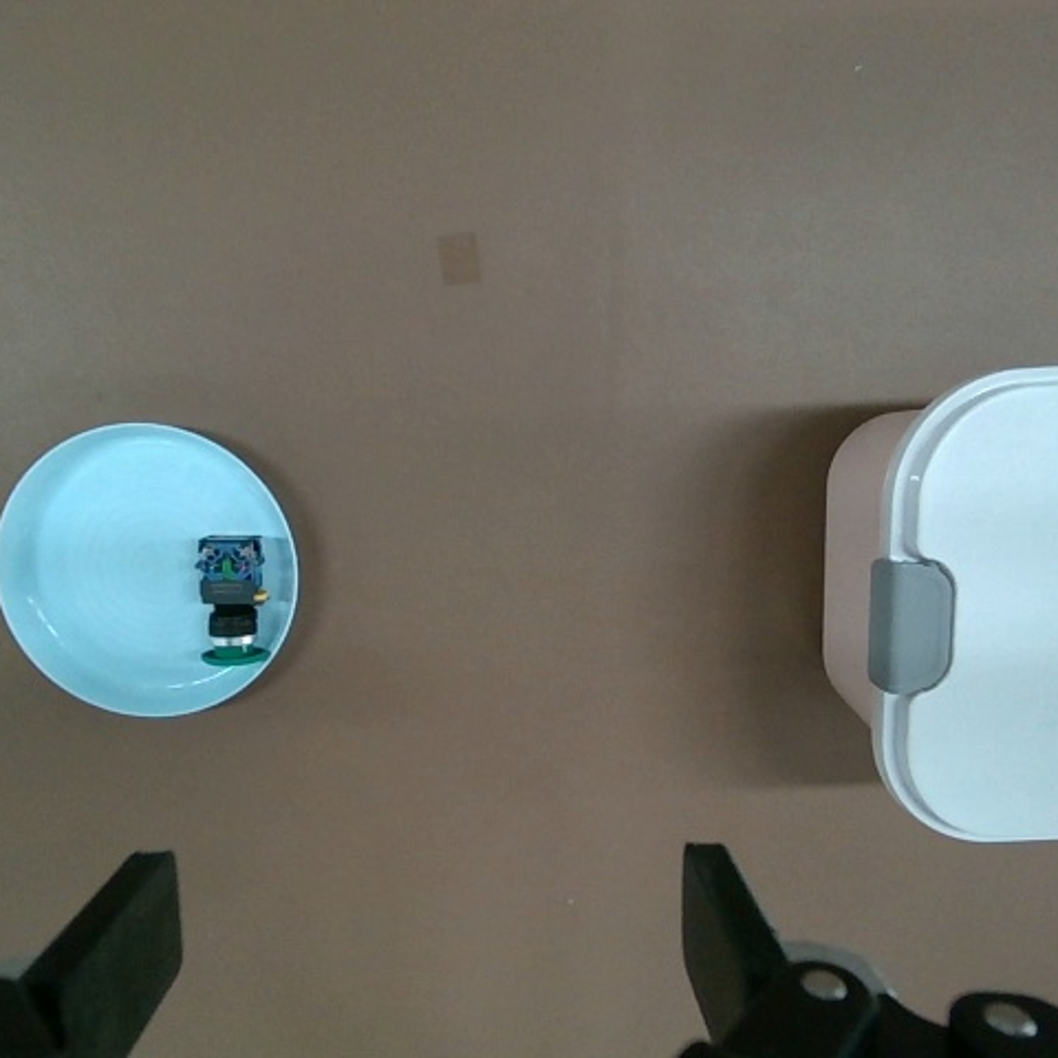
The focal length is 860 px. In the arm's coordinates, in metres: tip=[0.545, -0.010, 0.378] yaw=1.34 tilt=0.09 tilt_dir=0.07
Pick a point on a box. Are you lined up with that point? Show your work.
Box: at (1034, 596)
Spot straight below the gripper: (456, 530)
Error right in the image ≈ 0.274 m
Error up in the image ≈ -0.013 m
Image right, in the arm's axes = (cos(yaw), sin(yaw)) = (cos(1.34), sin(1.34)) = (0.229, 0.973)
Image up, in the arm's axes = (-sin(yaw), cos(yaw)) = (-0.973, 0.229)
Move = error right * image right + error up * image up = 0.274 * (0.229, 0.973) + (-0.013) * (-0.973, 0.229) = (0.075, 0.264) m
New position = tip + move = (0.545, -0.010) + (0.075, 0.264) = (0.620, 0.254) m
Distance to move = sqrt(0.075^2 + 0.264^2) = 0.274 m
Lined up (within 0.02 m)? 0.274 >= 0.02, so no
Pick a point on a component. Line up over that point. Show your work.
Component: at (232, 594)
Spot straight below the gripper: (456, 530)
Error right in the image ≈ -0.135 m
Error up in the image ≈ -0.031 m
Image right, in the arm's axes = (cos(yaw), sin(yaw)) = (cos(1.34), sin(1.34)) = (0.229, 0.973)
Image up, in the arm's axes = (-sin(yaw), cos(yaw)) = (-0.973, 0.229)
Move = error right * image right + error up * image up = -0.135 * (0.229, 0.973) + (-0.031) * (-0.973, 0.229) = (-0.001, -0.138) m
New position = tip + move = (0.545, -0.010) + (-0.001, -0.138) = (0.544, -0.148) m
Distance to move = sqrt((-0.001)^2 + (-0.138)^2) = 0.138 m
Lined up before moving (within 0.02 m)? 0.138 >= 0.02, so no
